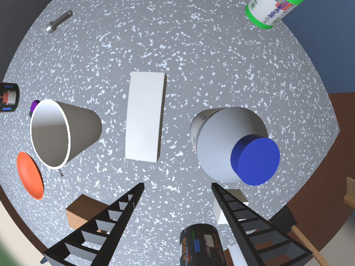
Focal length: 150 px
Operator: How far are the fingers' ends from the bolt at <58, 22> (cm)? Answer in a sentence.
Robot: From the fingertips, the distance to the bolt at <58, 22> comes to 37.4 centimeters.
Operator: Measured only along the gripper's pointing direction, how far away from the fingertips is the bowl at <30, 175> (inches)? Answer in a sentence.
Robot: To be level with the bowl at <30, 175>, the gripper must still advance 2.6 inches.
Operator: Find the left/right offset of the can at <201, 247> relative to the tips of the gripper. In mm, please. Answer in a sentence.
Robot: Laterally, the can at <201, 247> lies away from the gripper tips by 35 millimeters right.
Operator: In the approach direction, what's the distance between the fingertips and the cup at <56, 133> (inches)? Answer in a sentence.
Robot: The forward distance from the fingertips along the tool axis to the cup at <56, 133> is 0.6 inches.
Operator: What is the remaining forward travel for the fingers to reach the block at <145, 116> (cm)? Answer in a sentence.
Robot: The block at <145, 116> lies ahead of the gripper tips, along the gripper axis, by 2.7 centimeters.
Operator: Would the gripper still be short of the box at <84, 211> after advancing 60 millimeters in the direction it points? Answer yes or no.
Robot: no
